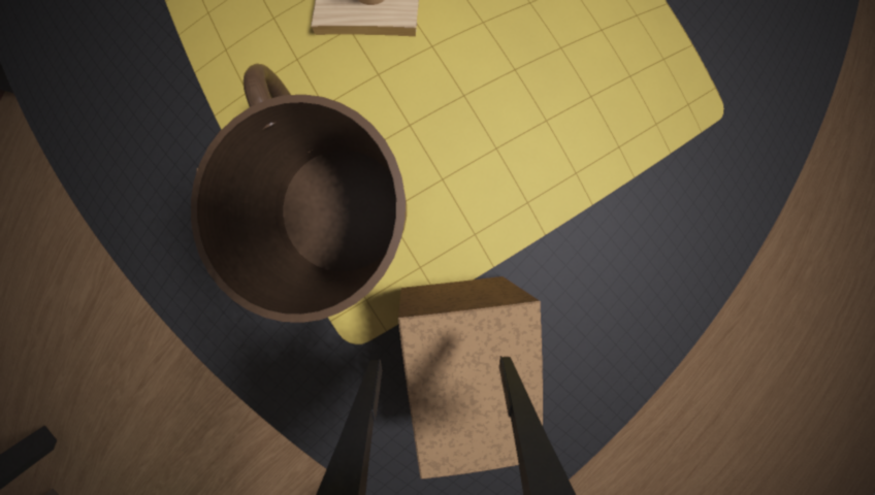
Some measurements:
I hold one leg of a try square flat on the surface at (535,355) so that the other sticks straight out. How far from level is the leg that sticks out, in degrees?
Approx. 89 degrees.
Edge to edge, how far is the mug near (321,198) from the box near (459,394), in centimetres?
Approx. 2 centimetres.
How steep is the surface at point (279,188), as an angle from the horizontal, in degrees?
Approx. 90 degrees.
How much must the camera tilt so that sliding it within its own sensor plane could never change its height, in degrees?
Approx. 6 degrees.
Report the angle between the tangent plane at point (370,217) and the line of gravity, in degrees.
Approx. 90 degrees.
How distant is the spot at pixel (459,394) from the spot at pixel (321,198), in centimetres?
Approx. 14 centimetres.
